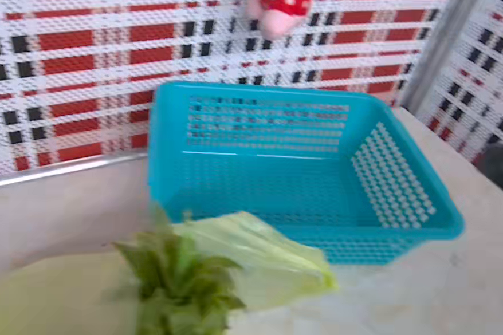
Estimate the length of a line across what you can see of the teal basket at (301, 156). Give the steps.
Real span ≈ 35.8 cm
Opposite edges: (148, 163), (443, 184)
Span in the image = sqrt((443 - 148)^2 + (184 - 163)^2) = 296 px
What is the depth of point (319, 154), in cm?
63.8
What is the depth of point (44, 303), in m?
0.42
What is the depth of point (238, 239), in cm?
27.1
